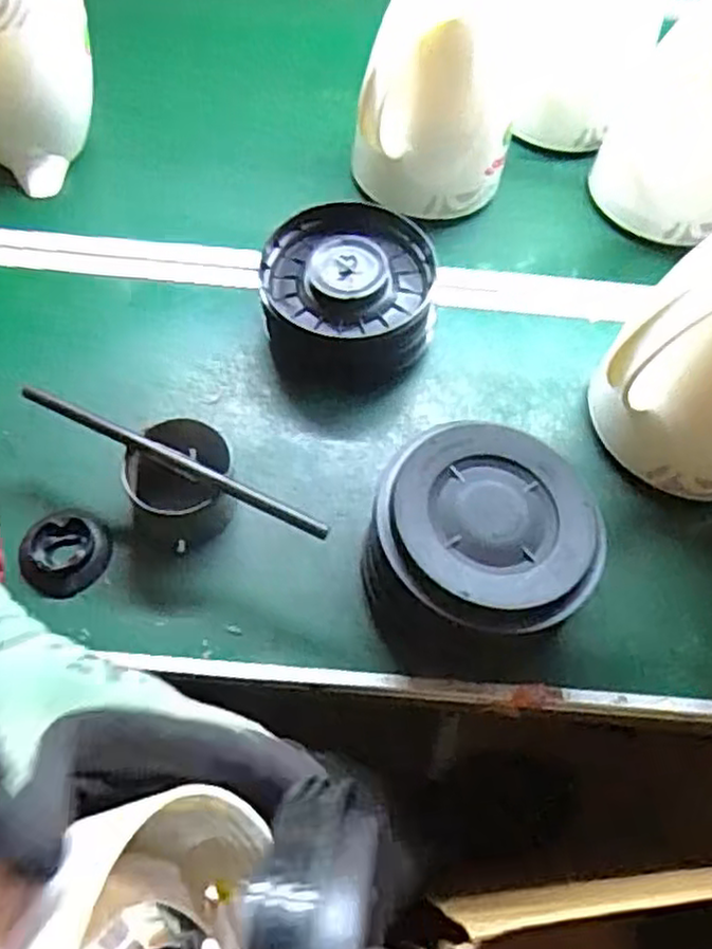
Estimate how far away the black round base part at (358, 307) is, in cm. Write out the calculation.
Opposite edges: (349, 202), (349, 389)
Actual span ≈ 14.5 cm
Span in pixels = 389 - 202 = 187 px
Focal length ≈ 750 px
Depth = focal length * actual span / span in pixels = 750 * 14.5 / 187 = 58.2 cm
